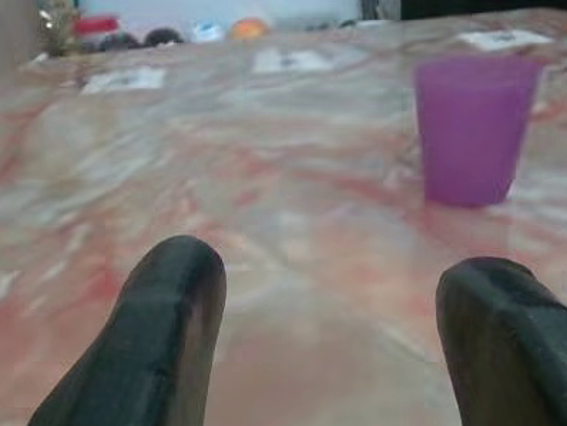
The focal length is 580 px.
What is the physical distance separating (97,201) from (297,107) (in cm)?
24.3

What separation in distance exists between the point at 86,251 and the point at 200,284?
29.4cm

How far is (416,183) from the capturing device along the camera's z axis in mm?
405

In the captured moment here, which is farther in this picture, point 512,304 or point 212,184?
point 212,184

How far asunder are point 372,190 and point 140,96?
0.388 m

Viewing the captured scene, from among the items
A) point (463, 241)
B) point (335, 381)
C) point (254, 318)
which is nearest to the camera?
point (335, 381)

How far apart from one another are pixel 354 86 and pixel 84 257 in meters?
0.387

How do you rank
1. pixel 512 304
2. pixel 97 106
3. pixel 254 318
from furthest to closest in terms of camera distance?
pixel 97 106
pixel 254 318
pixel 512 304

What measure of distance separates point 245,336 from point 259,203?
0.144 metres

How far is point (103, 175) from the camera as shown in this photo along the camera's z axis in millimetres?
470

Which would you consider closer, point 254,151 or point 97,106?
point 254,151

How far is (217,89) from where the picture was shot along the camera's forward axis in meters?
0.684

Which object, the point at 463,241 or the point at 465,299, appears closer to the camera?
the point at 465,299

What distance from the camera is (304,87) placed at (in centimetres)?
65.5

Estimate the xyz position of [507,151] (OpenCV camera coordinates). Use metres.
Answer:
(0.134, -0.036, 0.346)

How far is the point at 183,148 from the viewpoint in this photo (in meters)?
0.512

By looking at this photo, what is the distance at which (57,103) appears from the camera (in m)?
0.700

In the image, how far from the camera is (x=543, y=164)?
41.5 centimetres

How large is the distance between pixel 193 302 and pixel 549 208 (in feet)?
1.078

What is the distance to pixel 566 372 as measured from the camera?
0.210ft

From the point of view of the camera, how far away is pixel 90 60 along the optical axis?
0.904 meters

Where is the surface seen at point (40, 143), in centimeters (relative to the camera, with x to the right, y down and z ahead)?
(-23.6, -6.7, 56.9)

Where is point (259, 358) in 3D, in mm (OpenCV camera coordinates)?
(-11, 65, 257)
